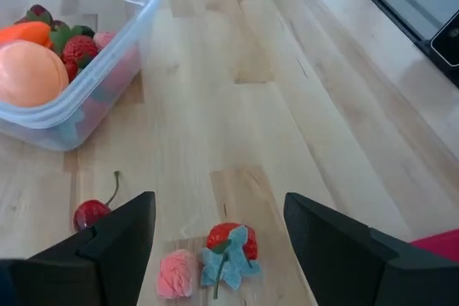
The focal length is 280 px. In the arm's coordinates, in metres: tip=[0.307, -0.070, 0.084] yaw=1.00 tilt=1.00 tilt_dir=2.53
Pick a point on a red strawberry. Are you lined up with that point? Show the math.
Red strawberry: pixel (79, 53)
Where the gripper would land, going straight down: (204, 270)
Error right in the picture ~ -0.119 m
Error up in the picture ~ 0.183 m
Picture right, in the arm's axes = (cos(yaw), sin(yaw)) = (cos(1.00), sin(1.00)) = (0.540, 0.841)
Picture up, in the arm's axes = (-sin(yaw), cos(yaw)) = (-0.841, 0.540)
Move = error right * picture right + error up * picture up = -0.119 * (0.540, 0.841) + 0.183 * (-0.841, 0.540) = (-0.218, -0.001) m
Target = tip + move = (0.307, -0.070) + (-0.218, -0.001) = (0.089, -0.071) m
Distance to move = sqrt((-0.218)**2 + (-0.001)**2) = 0.218 m
Lined up (within 0.02 m)? 0.218 >= 0.02, so no
